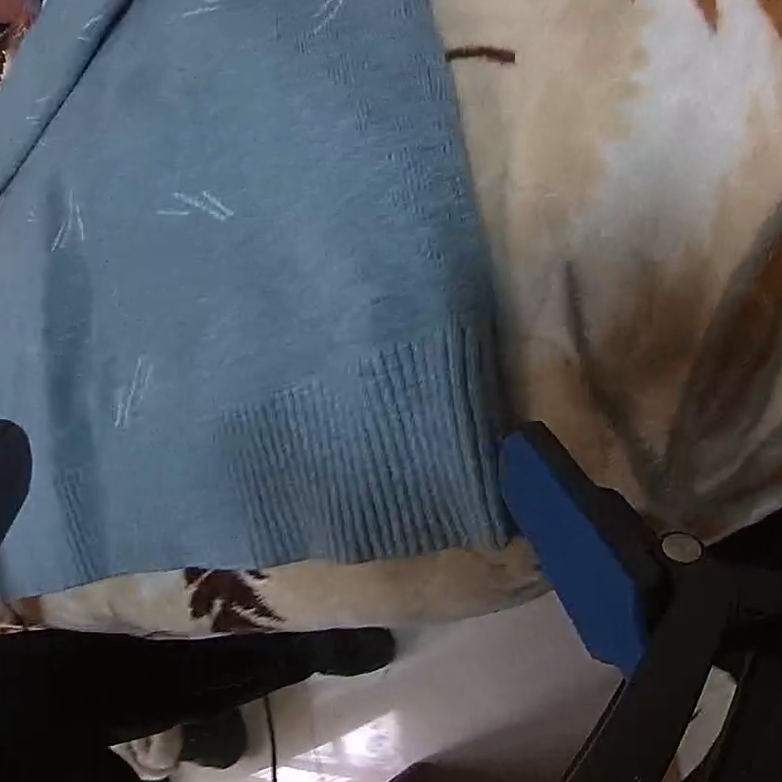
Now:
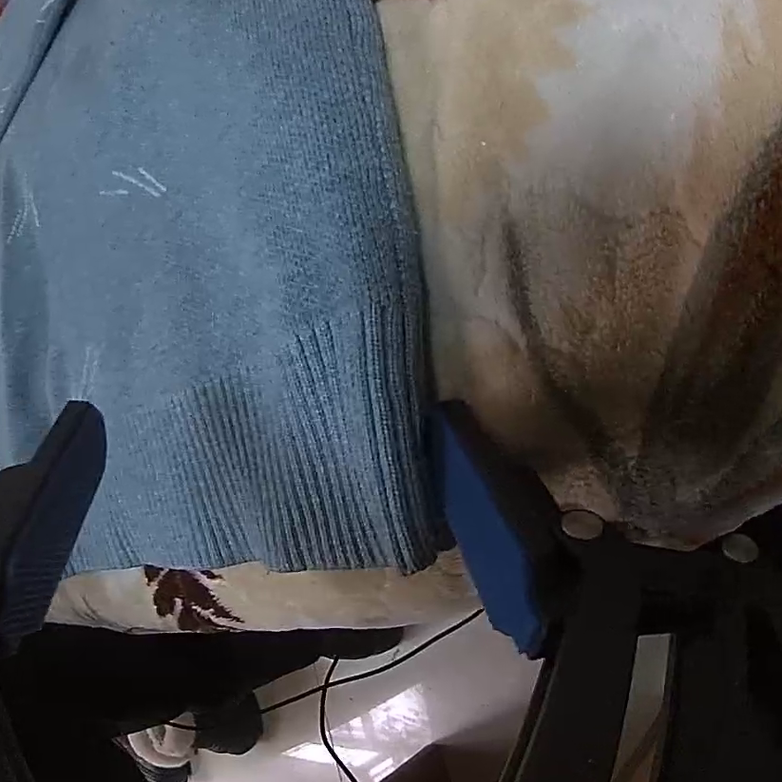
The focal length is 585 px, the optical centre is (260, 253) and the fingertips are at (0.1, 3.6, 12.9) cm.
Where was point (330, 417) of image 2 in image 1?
[409, 423]
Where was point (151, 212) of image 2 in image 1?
[219, 233]
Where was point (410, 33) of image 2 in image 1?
[483, 92]
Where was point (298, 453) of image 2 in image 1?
[374, 457]
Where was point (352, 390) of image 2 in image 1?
[435, 399]
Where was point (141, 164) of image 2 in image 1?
[207, 188]
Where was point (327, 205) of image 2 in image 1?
[416, 238]
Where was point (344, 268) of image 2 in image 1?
[430, 293]
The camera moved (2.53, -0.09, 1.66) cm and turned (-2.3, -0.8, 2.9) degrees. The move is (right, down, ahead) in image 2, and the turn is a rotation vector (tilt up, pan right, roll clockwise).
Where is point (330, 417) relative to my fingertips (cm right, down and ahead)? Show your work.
Same point in image 1: (409, 423)
Lens distortion: too large to triangulate
Depth ≈ 11.9 cm
Right of the camera = (x - centre x) · depth / focal length = (330 - 260) · 11.9 / 585 = 1.4 cm
Down from the camera = (y - centre y) · depth / focal length = (417 - 253) · 11.9 / 585 = 3.3 cm
Offset = (right, down, depth) - fingertips = (1.4, 3.3, 11.9) - (0.1, 3.6, 12.9) = (1.3, -0.3, -1.0) cm
Between the fingers? yes
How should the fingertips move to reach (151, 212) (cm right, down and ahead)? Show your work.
Same point in image 1: (219, 233)
Lens distortion: small
Without the rotation = (219, 233) rotated by (2.3, 0.8, -2.9) degrees = (226, 211)
Shift in x = 226 - 151 = 75 px
Pixels from centre = 226 - 260 = -34 px
Depth = (focal length · move right - pixels from centre · move ahead) / shift = (585 · 2.53 - (-34) · 1.66) / 75 = (1480.05 - (-56.44)) / 75 = 1536.49 / 75 = 20.5 cm
Right of the camera = (x - centre x) · depth / focal length = (151 - 260) · 20.5 / 585 = -3.8 cm
Down from the camera = (y - centre y) · depth / focal length = (212 - 253) · 20.5 / 585 = -1.4 cm
Offset = (right, down, depth) - fingertips = (-3.8, -1.4, 20.5) - (0.1, 3.6, 12.9) = (-3.9, -5.0, 7.6) cm
Between the fingers? no
